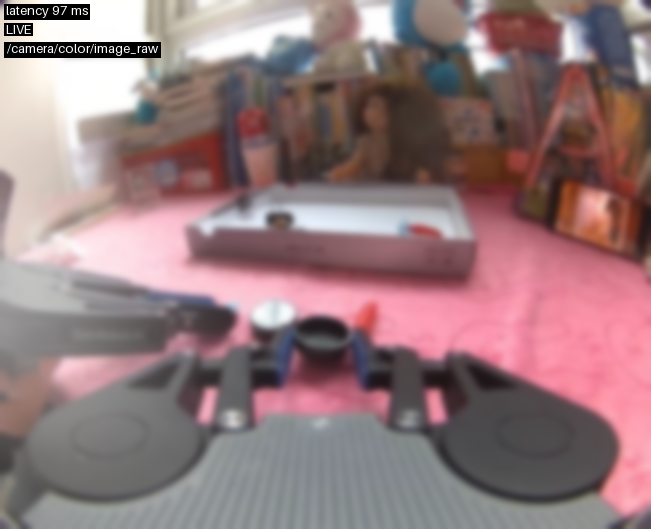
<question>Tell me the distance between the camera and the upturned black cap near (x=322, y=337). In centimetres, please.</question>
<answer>~16.1 centimetres</answer>
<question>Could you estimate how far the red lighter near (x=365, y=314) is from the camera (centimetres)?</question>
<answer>~19.7 centimetres</answer>
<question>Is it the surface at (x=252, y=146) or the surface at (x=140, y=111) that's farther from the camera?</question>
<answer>The surface at (x=140, y=111)</answer>
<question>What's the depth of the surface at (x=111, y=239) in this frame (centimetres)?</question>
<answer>~43.8 centimetres</answer>
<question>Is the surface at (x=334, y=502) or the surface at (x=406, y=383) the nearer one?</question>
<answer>The surface at (x=334, y=502)</answer>
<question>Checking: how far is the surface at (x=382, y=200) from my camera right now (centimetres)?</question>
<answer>~46.6 centimetres</answer>
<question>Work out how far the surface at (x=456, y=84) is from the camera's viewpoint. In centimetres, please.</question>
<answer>~50.5 centimetres</answer>
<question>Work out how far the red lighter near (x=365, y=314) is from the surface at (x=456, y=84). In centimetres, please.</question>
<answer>~56.0 centimetres</answer>
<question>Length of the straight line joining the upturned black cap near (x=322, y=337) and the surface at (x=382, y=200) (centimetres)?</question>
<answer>~34.7 centimetres</answer>
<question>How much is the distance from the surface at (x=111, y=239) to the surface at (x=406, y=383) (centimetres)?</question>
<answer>~53.8 centimetres</answer>
